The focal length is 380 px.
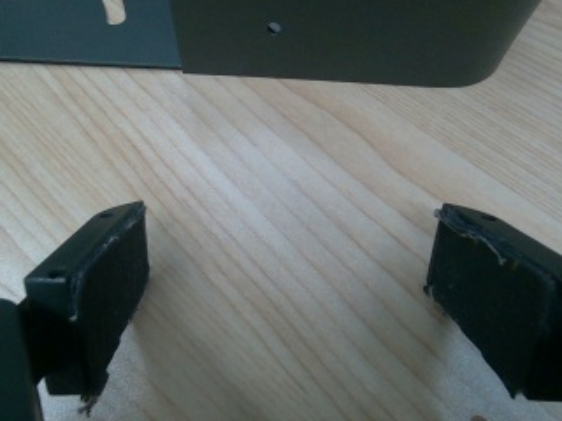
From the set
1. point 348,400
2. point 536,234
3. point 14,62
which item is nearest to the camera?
point 348,400

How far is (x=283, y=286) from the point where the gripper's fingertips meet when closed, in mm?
17

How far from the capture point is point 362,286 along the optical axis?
0.104 m

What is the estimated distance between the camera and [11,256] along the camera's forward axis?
0.101 metres

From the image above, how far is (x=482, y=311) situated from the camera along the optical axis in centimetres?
7.2

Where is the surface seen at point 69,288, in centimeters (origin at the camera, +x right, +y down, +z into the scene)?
(-3.4, 1.2, 5.8)

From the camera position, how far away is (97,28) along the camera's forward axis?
0.143m

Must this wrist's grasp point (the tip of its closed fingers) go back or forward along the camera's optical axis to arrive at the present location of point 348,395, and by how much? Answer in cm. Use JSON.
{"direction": "back", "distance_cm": 2.1}

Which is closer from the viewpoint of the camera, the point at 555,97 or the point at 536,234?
the point at 536,234

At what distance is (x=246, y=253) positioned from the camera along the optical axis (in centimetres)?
10.6

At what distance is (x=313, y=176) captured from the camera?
0.120m

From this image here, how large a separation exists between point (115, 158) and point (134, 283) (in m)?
0.053

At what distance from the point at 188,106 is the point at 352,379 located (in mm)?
98

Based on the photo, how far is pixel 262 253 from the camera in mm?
107

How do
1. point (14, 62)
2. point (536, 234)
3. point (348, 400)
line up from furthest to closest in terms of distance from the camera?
point (14, 62)
point (536, 234)
point (348, 400)

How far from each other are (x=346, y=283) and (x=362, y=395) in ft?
0.090

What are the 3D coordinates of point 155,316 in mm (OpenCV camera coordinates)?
(-33, 28, 96)

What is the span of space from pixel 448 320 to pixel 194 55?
11.3 centimetres

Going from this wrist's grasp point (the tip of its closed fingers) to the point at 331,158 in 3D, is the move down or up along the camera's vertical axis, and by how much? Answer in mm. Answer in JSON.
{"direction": "up", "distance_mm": 23}

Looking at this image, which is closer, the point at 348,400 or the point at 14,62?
the point at 348,400

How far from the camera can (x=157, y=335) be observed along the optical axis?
0.094m

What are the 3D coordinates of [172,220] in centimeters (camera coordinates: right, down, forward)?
(-3.2, 0.3, 10.9)

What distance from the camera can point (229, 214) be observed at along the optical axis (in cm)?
11.1

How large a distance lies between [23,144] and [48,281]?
84mm

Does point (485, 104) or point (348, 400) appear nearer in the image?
point (348, 400)

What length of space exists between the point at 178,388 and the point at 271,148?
75 millimetres

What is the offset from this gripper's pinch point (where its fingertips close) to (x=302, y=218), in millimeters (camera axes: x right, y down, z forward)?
(7, -4, 0)
